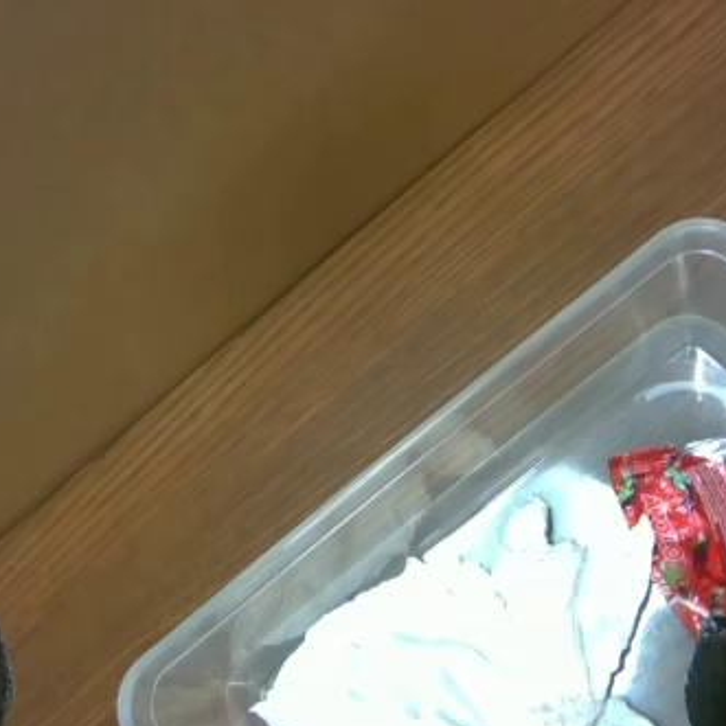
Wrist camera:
hmm, the red wrapper... left of my hand or right?

right

At what distance from the camera does the red wrapper appear?

30.9 centimeters

